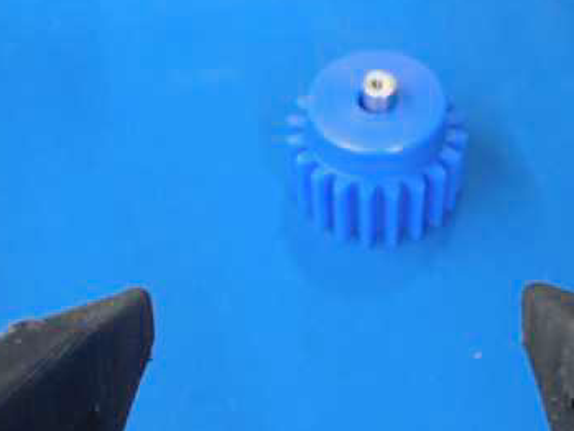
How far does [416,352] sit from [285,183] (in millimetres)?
90

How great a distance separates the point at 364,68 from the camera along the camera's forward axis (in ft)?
1.256

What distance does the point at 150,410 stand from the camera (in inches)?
13.78

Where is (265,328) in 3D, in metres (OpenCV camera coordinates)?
(-0.007, 0.039, 0.368)

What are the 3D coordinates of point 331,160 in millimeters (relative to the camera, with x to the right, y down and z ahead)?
(15, -19, 370)

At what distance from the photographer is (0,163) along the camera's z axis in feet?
1.392

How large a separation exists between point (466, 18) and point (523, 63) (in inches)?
1.42

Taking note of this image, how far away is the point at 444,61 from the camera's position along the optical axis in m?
0.447

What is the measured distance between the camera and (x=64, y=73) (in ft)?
1.493

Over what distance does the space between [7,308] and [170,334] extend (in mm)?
59

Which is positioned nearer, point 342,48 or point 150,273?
point 150,273

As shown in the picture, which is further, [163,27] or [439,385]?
[163,27]

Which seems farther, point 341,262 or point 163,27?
point 163,27

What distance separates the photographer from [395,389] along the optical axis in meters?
0.349

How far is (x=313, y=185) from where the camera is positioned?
375mm

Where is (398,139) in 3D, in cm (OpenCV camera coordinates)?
(3.8, -2.6, 36.2)

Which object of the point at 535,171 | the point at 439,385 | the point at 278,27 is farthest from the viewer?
the point at 278,27

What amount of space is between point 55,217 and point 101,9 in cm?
11.9

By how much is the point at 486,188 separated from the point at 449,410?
97 millimetres

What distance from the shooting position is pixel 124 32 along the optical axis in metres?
0.470

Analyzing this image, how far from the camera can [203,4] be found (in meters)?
0.478

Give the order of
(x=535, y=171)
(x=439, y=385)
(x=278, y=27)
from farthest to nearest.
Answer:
1. (x=278, y=27)
2. (x=535, y=171)
3. (x=439, y=385)

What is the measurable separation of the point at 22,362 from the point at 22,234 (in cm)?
29.6
